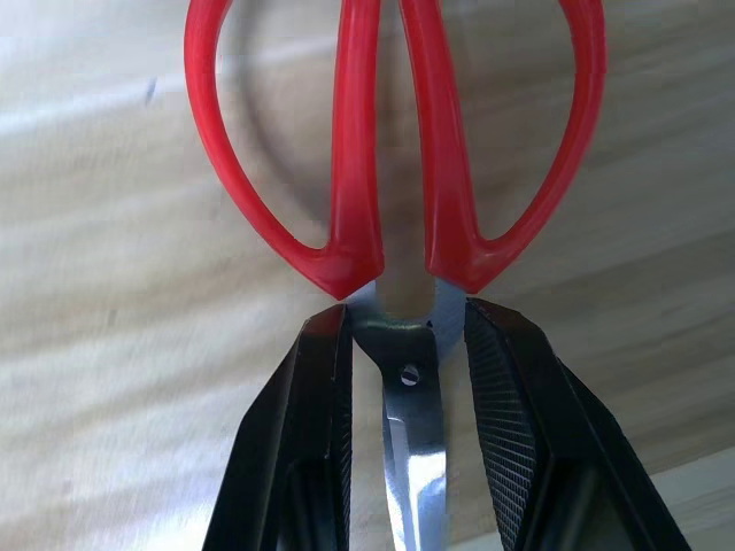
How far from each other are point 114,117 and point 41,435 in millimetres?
84

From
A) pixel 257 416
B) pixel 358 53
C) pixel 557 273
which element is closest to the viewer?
pixel 257 416

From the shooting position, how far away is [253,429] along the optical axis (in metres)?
0.069

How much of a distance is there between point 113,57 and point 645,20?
0.138 m

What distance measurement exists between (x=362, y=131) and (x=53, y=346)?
95mm

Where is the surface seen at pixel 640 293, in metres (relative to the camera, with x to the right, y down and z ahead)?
(0.076, 0.005, 0.124)

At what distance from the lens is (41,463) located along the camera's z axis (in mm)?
116

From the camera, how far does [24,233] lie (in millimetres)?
113

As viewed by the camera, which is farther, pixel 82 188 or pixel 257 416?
pixel 82 188

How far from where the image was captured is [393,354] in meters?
0.103

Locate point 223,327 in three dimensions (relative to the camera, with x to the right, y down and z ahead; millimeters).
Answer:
(-36, 13, 115)

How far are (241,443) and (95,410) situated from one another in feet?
0.236

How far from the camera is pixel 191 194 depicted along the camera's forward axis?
113 mm

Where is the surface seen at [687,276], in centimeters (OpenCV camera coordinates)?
(9.1, 0.0, 12.6)

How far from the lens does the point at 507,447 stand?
0.073 metres

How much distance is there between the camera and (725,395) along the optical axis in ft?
0.418

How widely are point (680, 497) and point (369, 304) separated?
0.355ft

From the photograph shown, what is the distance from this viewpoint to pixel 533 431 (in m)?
0.063

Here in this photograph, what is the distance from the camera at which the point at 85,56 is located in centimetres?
11.1

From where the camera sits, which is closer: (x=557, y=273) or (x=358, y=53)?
(x=358, y=53)

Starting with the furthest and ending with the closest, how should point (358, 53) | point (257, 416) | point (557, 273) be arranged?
point (557, 273) → point (358, 53) → point (257, 416)

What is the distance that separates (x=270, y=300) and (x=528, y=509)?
0.241 feet
